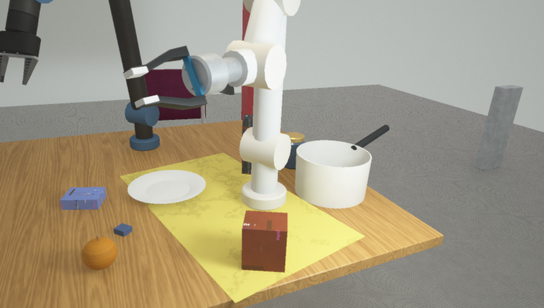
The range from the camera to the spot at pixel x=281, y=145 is 89.0 cm.
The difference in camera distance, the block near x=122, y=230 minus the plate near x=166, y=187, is -21.4 cm.
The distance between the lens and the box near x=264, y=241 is 69.2 cm.
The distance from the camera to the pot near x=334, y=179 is 92.4 cm.
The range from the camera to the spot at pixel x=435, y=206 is 260.4 cm.
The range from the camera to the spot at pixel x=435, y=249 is 213.7 cm.
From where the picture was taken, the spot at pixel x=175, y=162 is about 119.1 cm away.
